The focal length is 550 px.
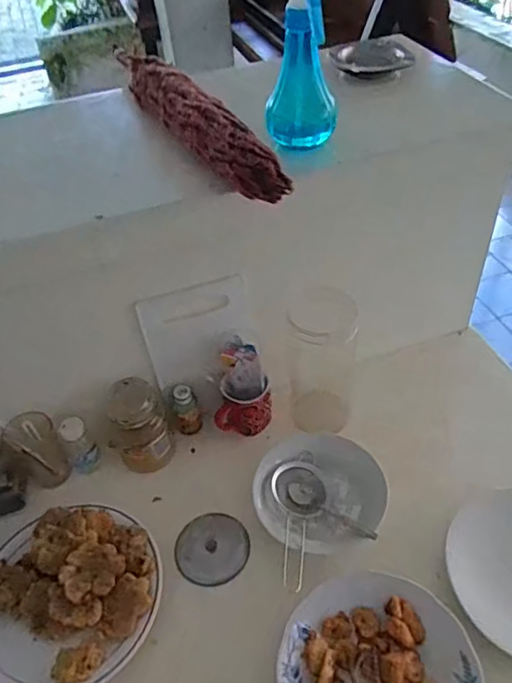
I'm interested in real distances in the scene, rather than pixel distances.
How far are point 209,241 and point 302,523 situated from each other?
0.360m

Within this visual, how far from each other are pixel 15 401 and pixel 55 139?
34.6 centimetres

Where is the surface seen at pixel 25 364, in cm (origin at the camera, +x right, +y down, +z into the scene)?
(-29.7, 2.9, 70.6)

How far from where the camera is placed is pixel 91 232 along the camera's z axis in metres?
0.574

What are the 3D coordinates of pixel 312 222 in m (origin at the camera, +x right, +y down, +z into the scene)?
(0.075, -0.157, 0.723)

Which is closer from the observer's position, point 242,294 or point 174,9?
point 242,294

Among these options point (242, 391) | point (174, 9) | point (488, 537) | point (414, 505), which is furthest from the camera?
point (174, 9)

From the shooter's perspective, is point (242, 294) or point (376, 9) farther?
point (376, 9)

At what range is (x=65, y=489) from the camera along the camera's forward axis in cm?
77.4

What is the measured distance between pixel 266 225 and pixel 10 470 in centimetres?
46.9

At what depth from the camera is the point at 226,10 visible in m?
2.101

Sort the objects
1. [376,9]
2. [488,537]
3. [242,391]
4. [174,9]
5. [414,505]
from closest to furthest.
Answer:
[488,537] < [414,505] < [242,391] < [376,9] < [174,9]

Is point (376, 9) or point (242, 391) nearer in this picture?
point (242, 391)

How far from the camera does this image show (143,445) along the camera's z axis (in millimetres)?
725

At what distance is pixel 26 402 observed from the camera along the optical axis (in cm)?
74.0

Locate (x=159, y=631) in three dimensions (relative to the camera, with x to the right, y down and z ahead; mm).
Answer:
(-108, 324, 612)

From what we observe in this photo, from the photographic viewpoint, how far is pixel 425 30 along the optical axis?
4.896ft

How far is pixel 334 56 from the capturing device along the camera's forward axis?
79.0 cm

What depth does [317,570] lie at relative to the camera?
64.5 centimetres

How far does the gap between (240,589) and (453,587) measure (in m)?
0.246

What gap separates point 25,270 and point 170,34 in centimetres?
189.7

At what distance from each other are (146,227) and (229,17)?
1.891 meters

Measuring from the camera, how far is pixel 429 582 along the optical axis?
647 millimetres
